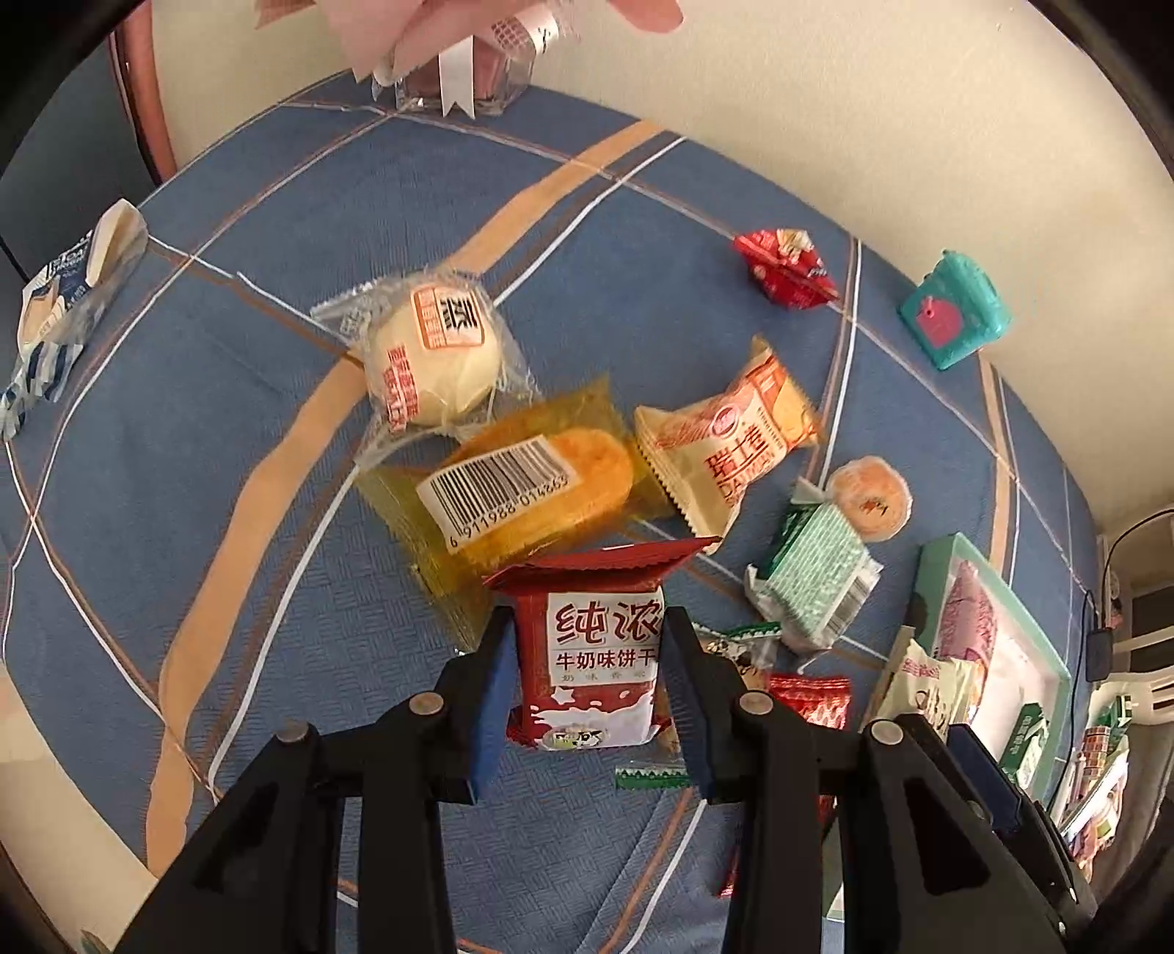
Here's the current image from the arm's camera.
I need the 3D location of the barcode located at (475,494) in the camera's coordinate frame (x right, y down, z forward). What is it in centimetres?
[-3.4, -0.3, 13.8]

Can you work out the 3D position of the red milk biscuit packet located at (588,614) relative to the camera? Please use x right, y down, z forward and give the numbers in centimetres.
[0.1, 2.8, 11.1]

